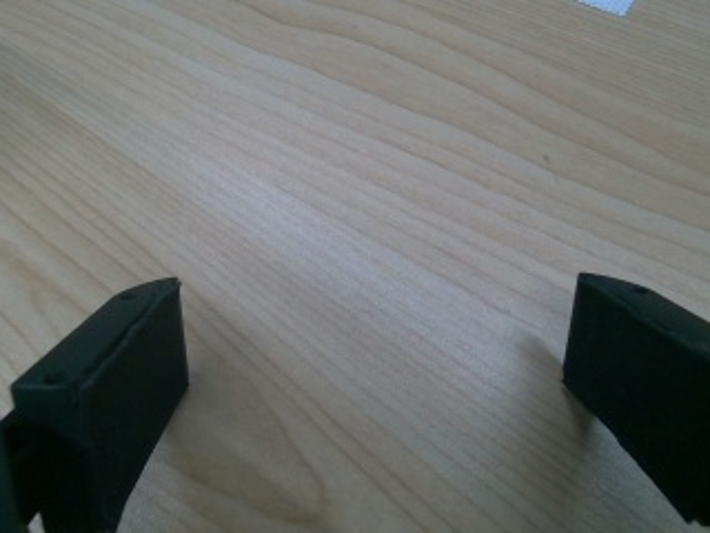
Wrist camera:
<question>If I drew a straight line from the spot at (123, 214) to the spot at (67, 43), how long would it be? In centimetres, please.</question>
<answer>approx 7.4 cm</answer>
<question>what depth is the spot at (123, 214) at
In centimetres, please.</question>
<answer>Close to 11.8 cm.</answer>
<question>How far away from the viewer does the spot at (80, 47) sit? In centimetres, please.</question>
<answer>That's 14.8 cm.</answer>
